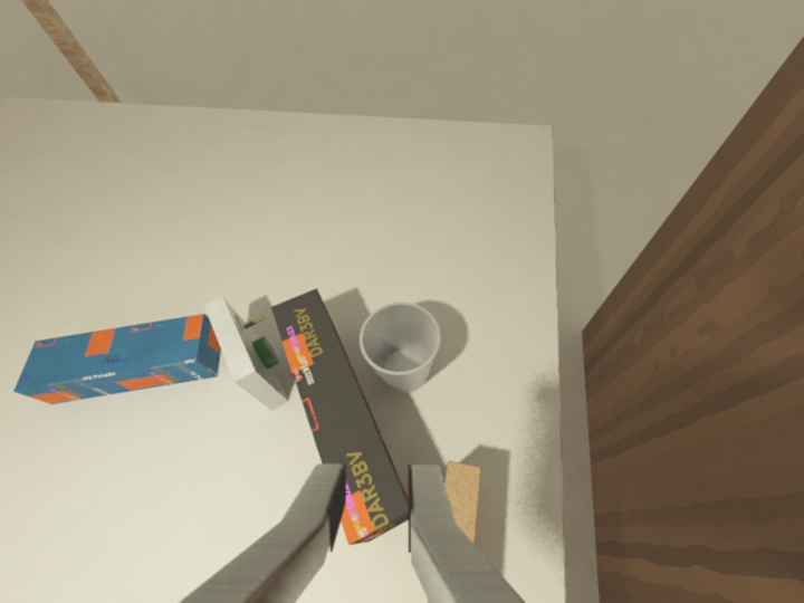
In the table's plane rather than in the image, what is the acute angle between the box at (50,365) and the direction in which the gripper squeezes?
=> Roughly 9 degrees.
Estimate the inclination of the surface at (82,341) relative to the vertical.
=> Roughly 90 degrees.
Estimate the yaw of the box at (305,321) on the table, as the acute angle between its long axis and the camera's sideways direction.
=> Roughly 65 degrees.
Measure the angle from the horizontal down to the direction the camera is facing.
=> Roughly 58 degrees.
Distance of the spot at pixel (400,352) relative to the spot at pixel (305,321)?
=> Roughly 5.1 inches.
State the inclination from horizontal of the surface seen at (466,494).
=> Roughly 0 degrees.
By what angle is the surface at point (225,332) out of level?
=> Roughly 0 degrees.
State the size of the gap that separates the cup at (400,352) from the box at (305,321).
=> Roughly 0.6 inches.
